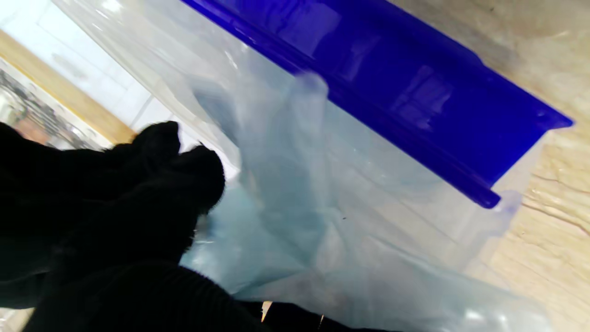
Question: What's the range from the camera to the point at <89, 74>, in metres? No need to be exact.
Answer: 0.45 metres

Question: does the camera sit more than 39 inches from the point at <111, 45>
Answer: no

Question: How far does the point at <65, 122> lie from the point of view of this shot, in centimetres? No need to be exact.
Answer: 44 centimetres

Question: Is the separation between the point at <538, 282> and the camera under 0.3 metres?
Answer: yes

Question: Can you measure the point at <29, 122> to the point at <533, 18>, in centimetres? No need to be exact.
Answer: 64 centimetres

